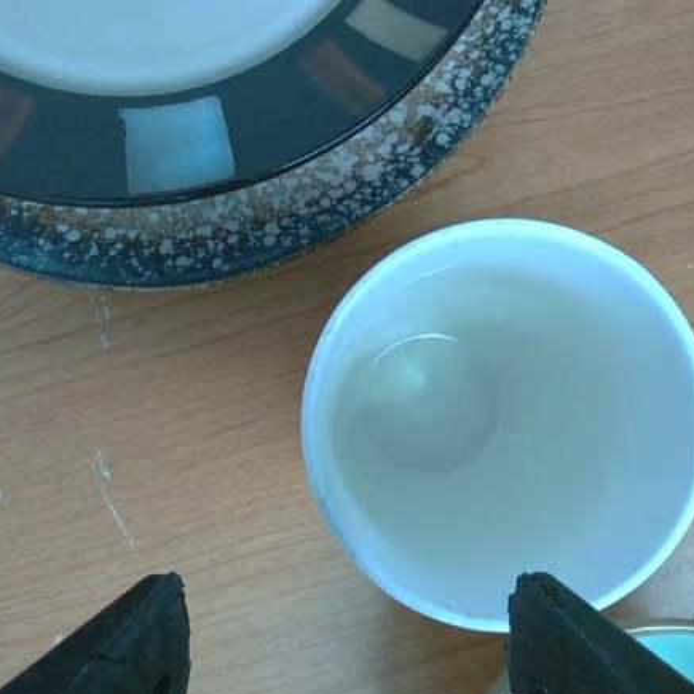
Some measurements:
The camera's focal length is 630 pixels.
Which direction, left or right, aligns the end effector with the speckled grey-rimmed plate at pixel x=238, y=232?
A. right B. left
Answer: B. left
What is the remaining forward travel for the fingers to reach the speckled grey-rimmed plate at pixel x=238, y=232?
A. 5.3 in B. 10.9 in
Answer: A. 5.3 in
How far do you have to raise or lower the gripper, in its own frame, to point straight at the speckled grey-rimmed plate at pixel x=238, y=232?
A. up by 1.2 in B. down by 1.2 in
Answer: A. up by 1.2 in
